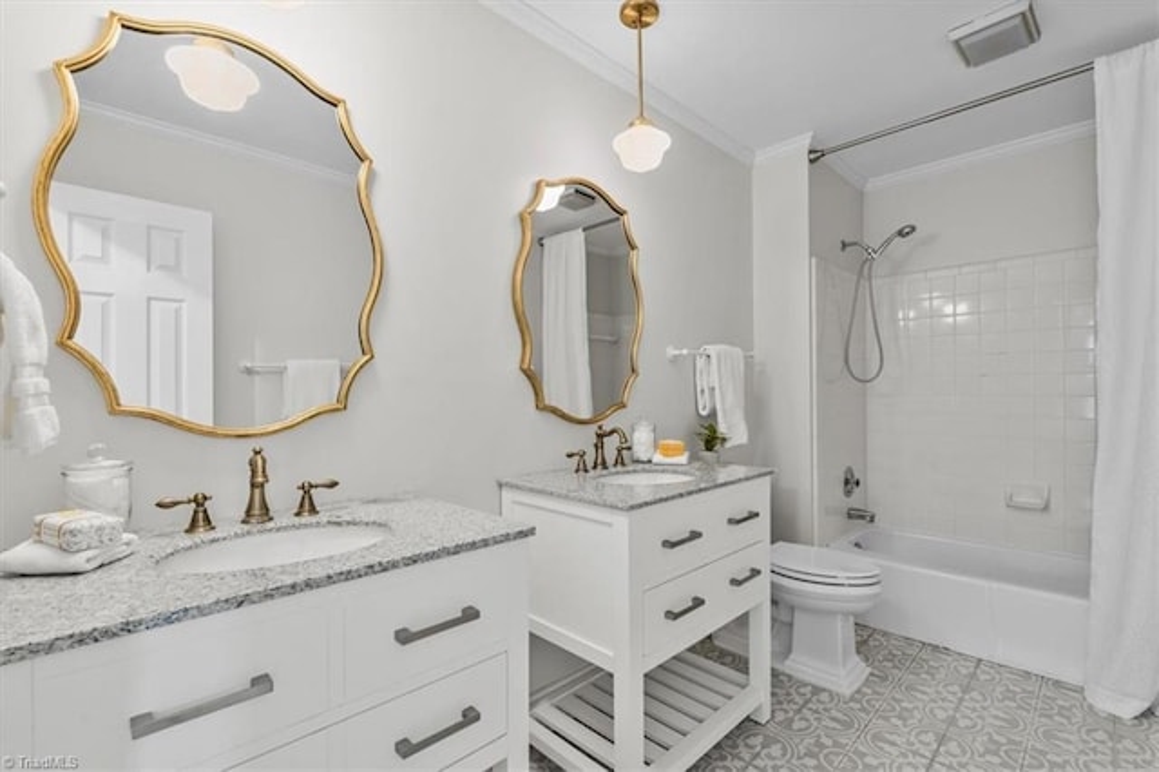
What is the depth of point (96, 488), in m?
1.04
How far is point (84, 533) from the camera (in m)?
0.90
